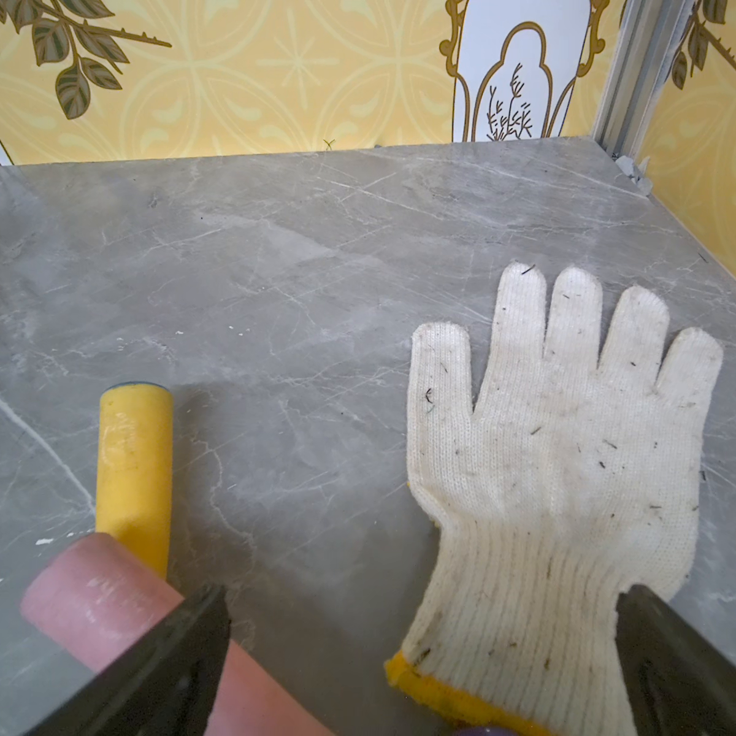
For an observer way out past the glove and the pink handle located at (x=100, y=599), facing the camera, which would be the foreground object, the pink handle located at (x=100, y=599) or the glove? the glove
Drawing a vertical line through the pink handle located at (x=100, y=599), how many of the glove and the pink handle located at (x=100, y=599) lie strictly to its left in the picture: none or one? none
If the pink handle located at (x=100, y=599) and the glove were slid sideways until both sat on one line of sight from the camera, which would block the view of the other, the glove or the pink handle located at (x=100, y=599)? the pink handle
Which way should the glove be pushed to move it toward the nearest side edge of the photo, left or right? right
If I widen the canvas only on the side where the yellow handle located at (x=135, y=458) lies relative to the gripper, do I extend the right or left edge? left
Which side border of the image, right or left, has more space between it and the pink handle located at (x=100, y=599)? right
